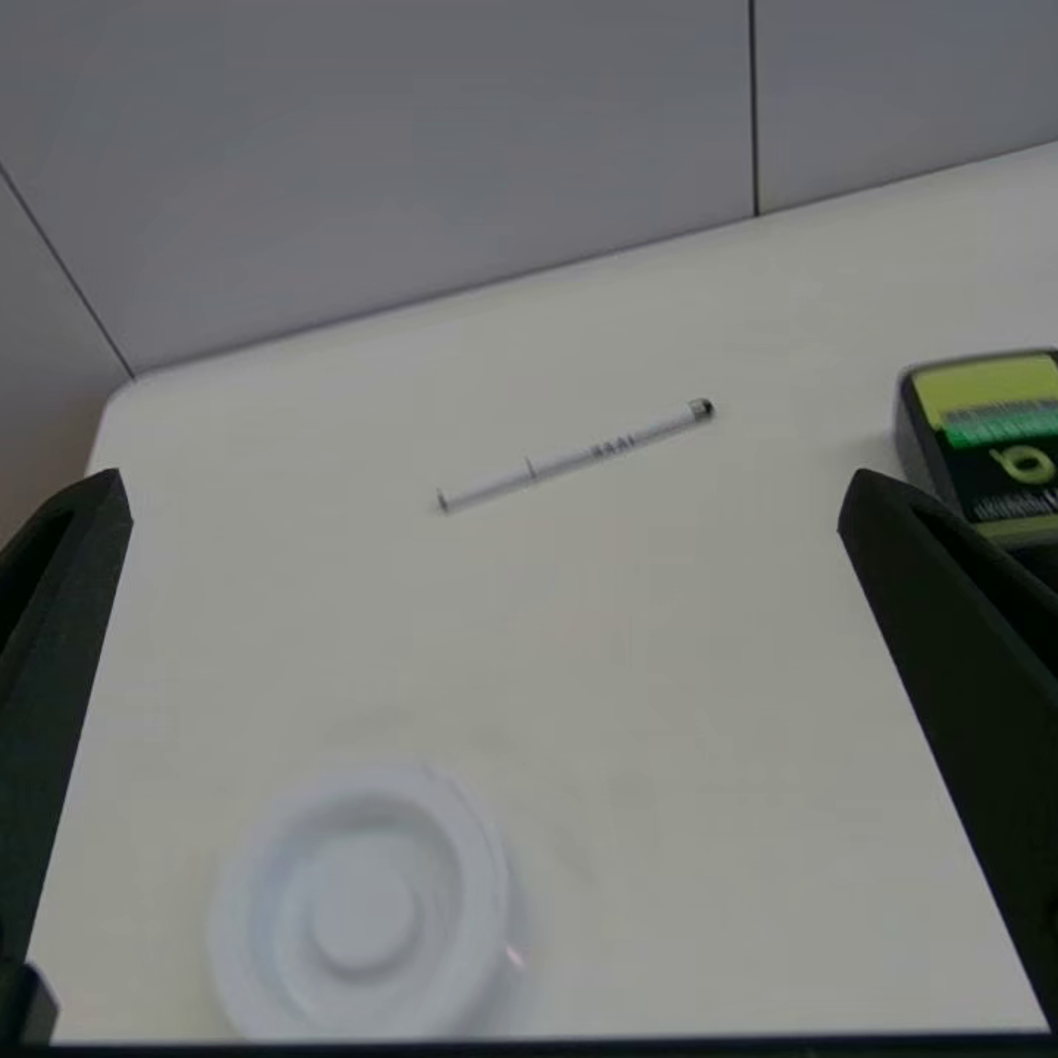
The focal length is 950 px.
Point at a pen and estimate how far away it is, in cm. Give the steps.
Position in the image: (540, 468)
Endpoints: (438, 503), (714, 406)
Size in the image = √((714 - 438)² + (503 - 406)²) = 293 px
Physical size ≈ 14.1 cm
Distance = focal length × physical size / size in the image = 950 × 14.1 / 293 = 45.7 cm
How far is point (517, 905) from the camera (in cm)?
32.9
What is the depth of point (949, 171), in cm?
52.6
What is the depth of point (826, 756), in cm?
33.4
